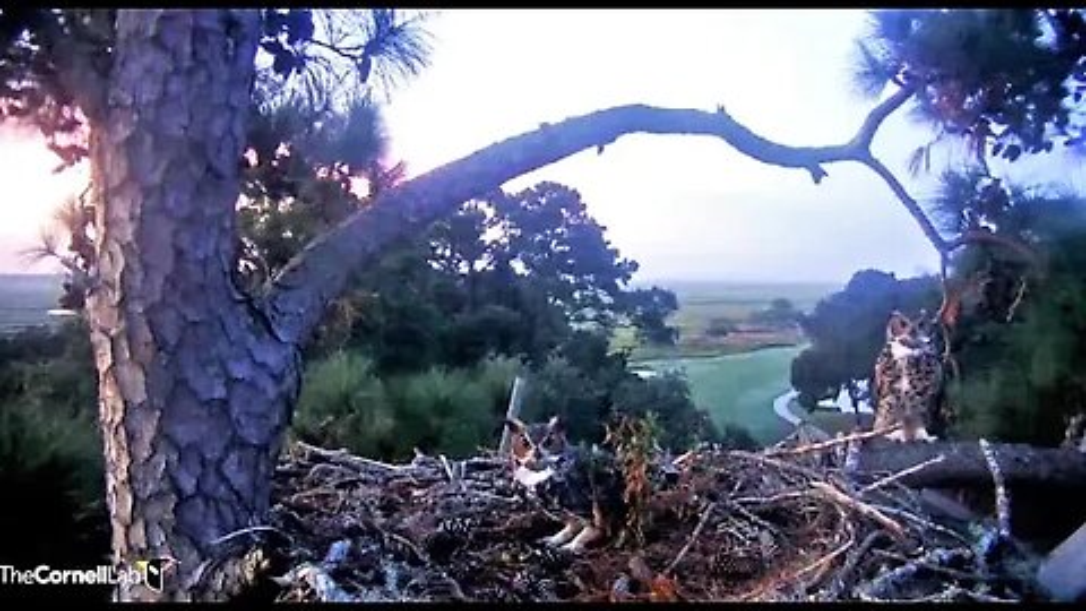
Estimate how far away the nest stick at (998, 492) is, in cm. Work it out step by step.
Opposite edges: (987, 440), (1007, 537)
Physical size ≈ 9.7 cm
Size in the image = √((1007 - 987)² + (537 - 440)²) = 99 px
Focal length ≈ 1020 px
Depth = focal length × physical size / size in the image = 1020 × 9.7 / 99 = 99.9 cm
